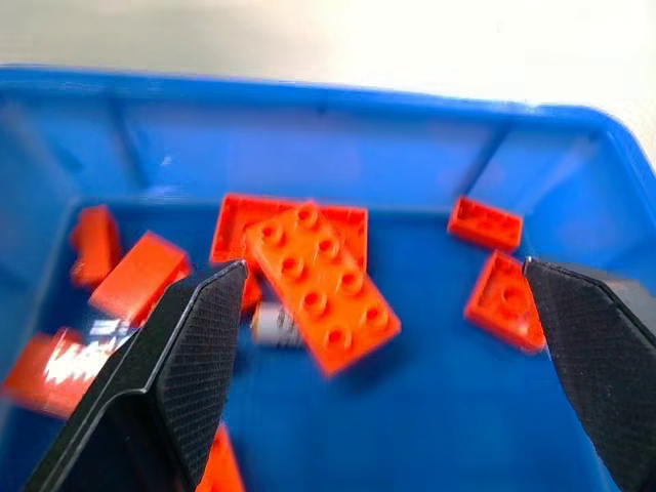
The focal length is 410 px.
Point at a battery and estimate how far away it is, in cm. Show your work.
Location: (275, 324)
Opposite edges: (251, 324), (294, 324)
Apparent size = 294 − 251 = 43 px
Real size ≈ 1.6 cm
Depth = focal length × real size ÷ apparent size = 410 × 1.6 ÷ 43 = 15.3 cm
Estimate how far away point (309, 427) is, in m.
0.142
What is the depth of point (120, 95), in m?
0.136
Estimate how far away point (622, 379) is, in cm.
6.7
